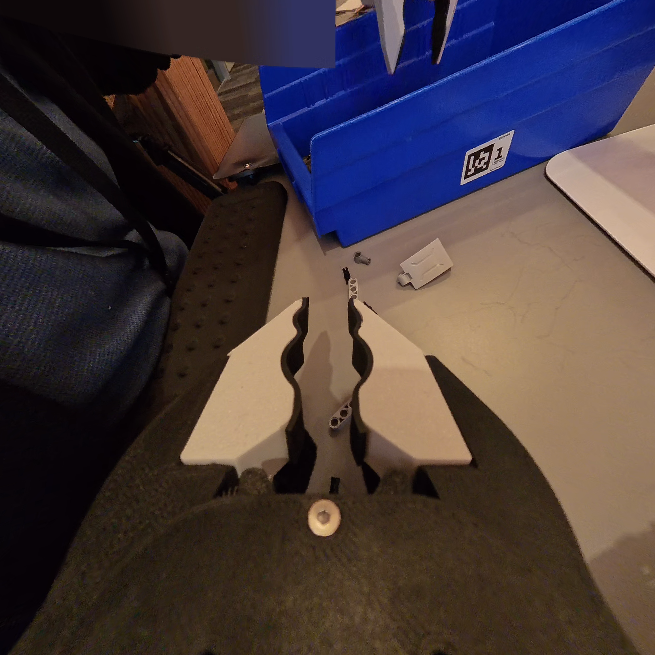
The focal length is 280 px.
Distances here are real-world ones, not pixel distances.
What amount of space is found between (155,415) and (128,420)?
23 mm

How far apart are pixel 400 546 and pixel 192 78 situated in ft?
2.415

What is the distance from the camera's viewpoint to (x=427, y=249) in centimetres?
20.7

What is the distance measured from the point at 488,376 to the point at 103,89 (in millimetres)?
510

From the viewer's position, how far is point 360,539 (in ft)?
0.154

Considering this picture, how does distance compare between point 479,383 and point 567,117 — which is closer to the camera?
point 479,383

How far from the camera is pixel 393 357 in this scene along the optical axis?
3.69 inches

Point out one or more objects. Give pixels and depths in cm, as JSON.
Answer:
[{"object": "table", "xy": [497, 355], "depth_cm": 17.5}]

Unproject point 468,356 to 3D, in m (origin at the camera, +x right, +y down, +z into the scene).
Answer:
(0.093, 0.019, 0.179)

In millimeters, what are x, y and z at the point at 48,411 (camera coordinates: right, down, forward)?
(-147, 44, 146)

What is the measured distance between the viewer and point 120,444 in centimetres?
18.8

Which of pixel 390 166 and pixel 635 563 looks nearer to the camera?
pixel 635 563

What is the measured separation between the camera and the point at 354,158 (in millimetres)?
186

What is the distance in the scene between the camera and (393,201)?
233 millimetres

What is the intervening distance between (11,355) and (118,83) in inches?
14.96

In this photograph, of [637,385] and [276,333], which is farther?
[637,385]

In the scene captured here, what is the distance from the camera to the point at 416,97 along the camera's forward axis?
6.61 inches

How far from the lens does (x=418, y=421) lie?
72 millimetres
